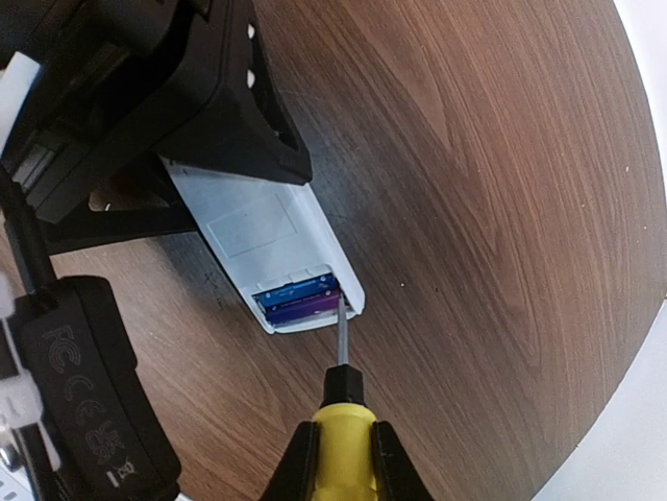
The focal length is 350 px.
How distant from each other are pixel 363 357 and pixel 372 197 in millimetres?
95

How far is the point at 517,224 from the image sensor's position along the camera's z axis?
0.247 m

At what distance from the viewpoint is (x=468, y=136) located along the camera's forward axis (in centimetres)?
21.7

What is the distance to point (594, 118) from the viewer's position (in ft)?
0.933

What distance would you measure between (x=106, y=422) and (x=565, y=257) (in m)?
0.345

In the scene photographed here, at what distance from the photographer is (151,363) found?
16.0 centimetres

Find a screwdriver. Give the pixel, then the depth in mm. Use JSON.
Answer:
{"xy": [342, 388], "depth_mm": 96}

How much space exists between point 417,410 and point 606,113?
1.196ft

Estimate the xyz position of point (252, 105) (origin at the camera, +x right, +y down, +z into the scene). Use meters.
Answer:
(-0.019, -0.031, 0.072)

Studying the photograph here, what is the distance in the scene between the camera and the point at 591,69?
27.8cm

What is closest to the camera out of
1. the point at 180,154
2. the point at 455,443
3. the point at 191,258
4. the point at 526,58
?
the point at 180,154

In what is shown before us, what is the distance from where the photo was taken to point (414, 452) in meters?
0.242

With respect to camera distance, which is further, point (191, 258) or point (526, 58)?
point (526, 58)

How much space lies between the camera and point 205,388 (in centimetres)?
17.3

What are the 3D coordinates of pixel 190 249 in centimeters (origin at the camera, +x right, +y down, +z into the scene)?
(-7.2, 0.1, 16.2)

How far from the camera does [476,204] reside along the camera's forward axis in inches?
8.94

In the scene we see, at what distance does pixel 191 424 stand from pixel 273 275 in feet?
0.349

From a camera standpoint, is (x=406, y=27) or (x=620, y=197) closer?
(x=406, y=27)
